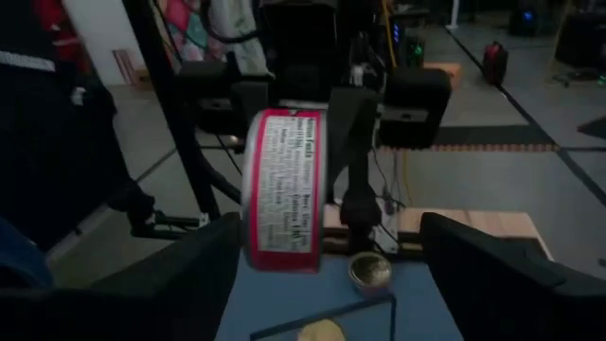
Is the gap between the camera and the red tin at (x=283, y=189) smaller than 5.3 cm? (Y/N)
N

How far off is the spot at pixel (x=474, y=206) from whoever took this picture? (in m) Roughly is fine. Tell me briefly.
The range from the camera to the spot at pixel (x=474, y=206) is 2.01 m.

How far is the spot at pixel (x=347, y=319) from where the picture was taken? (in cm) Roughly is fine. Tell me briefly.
The spot at pixel (x=347, y=319) lies at roughly 58 cm from the camera.

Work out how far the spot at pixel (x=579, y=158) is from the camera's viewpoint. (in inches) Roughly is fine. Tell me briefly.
The camera sees the spot at pixel (x=579, y=158) at a depth of 91 in.

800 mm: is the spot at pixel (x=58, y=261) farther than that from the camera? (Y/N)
Y

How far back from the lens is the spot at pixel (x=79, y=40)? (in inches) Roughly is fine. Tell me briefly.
The spot at pixel (x=79, y=40) is at a depth of 167 in.

